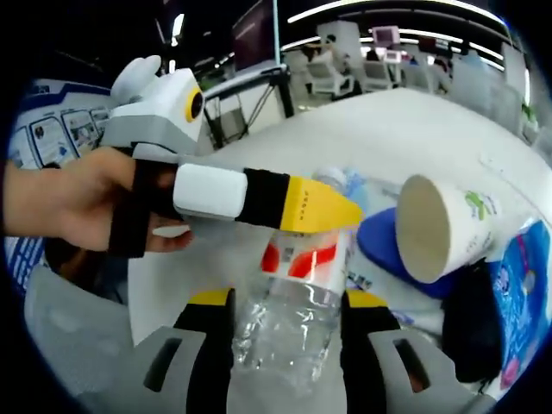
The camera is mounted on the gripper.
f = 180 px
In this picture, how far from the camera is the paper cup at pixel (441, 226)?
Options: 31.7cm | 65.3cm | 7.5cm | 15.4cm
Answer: 7.5cm
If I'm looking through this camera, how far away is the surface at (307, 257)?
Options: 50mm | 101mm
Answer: 101mm
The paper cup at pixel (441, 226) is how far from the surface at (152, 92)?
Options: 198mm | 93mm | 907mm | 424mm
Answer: 198mm
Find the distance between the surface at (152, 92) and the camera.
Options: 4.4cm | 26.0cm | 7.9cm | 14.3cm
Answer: 7.9cm
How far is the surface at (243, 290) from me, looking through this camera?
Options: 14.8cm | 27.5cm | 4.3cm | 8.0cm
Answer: 14.8cm
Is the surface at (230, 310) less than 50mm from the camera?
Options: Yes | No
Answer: No
